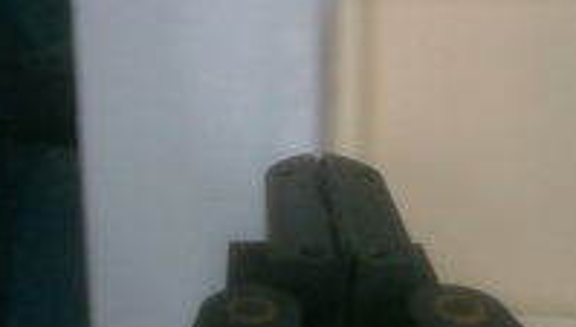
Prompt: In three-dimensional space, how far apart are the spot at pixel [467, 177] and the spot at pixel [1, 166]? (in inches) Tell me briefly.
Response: The distance of the spot at pixel [467, 177] from the spot at pixel [1, 166] is about 6.3in.

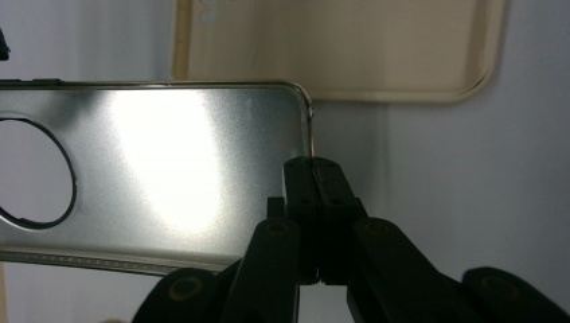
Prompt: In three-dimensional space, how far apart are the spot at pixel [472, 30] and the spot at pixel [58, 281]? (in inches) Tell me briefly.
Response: The distance of the spot at pixel [472, 30] from the spot at pixel [58, 281] is about 15.3in.

